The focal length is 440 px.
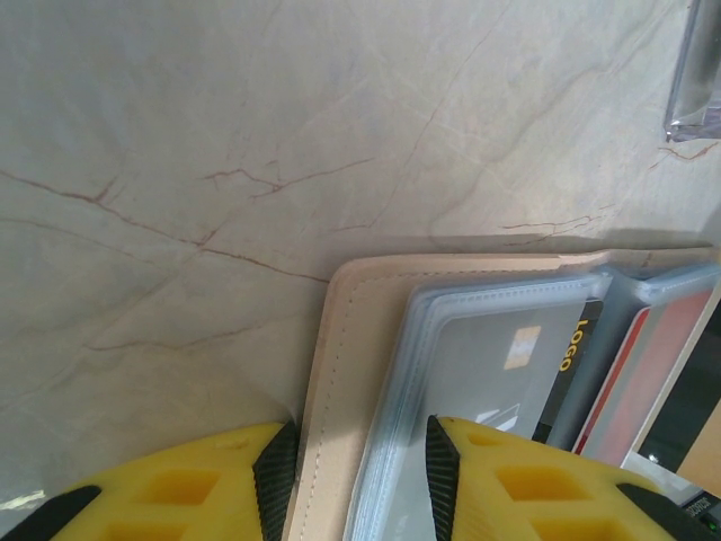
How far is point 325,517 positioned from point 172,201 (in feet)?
0.263

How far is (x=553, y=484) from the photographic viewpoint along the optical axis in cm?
6.7

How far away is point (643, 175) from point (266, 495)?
11.7 cm

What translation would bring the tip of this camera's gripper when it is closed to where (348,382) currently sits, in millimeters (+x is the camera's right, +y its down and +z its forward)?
(-2, -13, -6)

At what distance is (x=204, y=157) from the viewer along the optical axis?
2.37 inches

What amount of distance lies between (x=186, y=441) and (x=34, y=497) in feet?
0.076

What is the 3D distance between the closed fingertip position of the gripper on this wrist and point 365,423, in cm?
0.4

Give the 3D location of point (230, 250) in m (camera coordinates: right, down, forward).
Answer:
(-0.019, -0.003, 0.068)

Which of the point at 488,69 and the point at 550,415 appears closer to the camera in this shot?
the point at 488,69

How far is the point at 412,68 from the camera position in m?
0.070

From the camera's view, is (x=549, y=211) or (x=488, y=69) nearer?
(x=488, y=69)

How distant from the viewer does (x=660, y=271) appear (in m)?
0.135

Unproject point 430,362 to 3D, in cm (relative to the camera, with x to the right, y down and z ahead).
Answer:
(1.5, 1.8, 8.8)

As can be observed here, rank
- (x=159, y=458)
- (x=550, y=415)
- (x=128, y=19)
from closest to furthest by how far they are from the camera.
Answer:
1. (x=128, y=19)
2. (x=159, y=458)
3. (x=550, y=415)

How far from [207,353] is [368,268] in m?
0.031

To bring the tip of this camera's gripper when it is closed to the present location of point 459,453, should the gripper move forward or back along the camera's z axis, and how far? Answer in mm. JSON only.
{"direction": "back", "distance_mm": 22}

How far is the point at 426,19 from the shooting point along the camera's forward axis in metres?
0.067

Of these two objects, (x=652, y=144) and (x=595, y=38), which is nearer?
(x=595, y=38)

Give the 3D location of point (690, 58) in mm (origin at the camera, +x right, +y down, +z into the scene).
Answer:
(79, -50, 102)

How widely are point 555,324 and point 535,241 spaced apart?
20 millimetres

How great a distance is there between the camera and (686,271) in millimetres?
128

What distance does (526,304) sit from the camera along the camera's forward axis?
0.312 feet

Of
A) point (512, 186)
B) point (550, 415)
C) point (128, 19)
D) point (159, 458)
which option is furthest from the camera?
point (550, 415)

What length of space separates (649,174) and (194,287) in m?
0.116

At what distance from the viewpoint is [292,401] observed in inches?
3.44

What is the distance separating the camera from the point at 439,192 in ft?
0.272

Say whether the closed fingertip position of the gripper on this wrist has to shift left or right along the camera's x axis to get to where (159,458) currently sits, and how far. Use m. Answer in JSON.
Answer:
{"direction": "left", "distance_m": 0.032}
